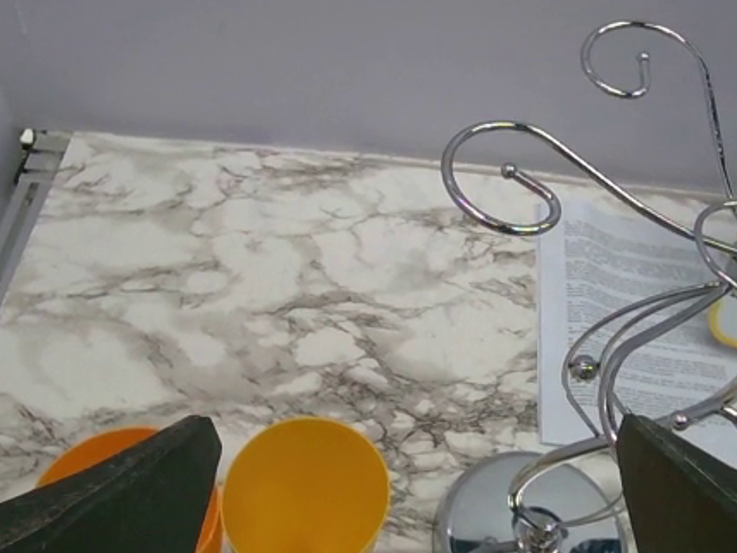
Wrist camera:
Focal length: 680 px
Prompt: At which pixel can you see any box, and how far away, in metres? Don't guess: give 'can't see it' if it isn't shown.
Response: can't see it

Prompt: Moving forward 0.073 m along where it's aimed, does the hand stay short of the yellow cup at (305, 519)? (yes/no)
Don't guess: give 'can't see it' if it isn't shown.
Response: Yes

